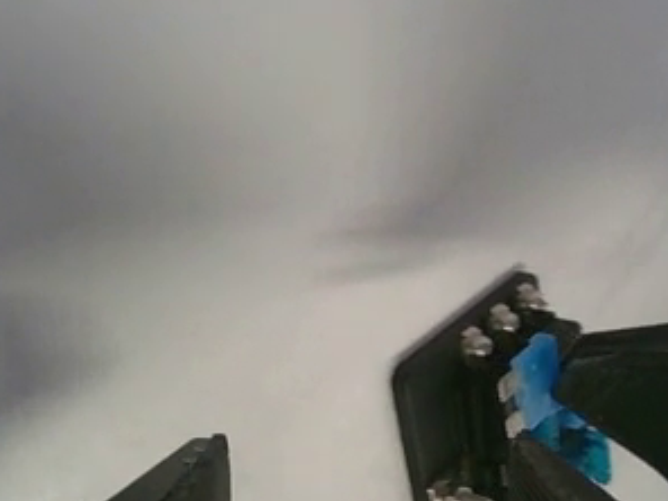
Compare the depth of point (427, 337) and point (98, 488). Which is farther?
Point (427, 337)
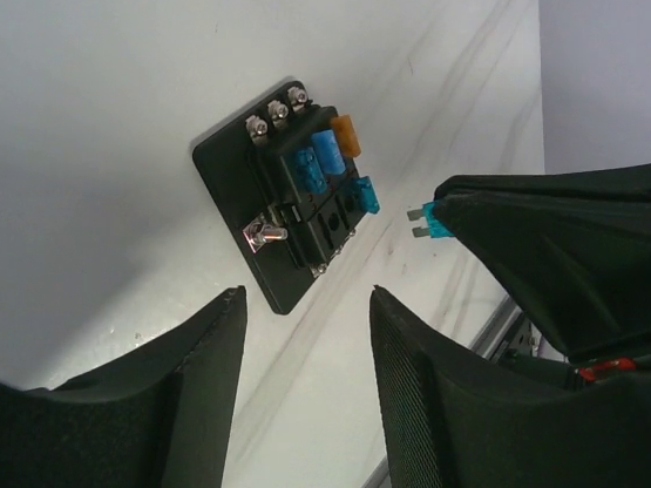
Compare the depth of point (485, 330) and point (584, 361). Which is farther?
Point (485, 330)
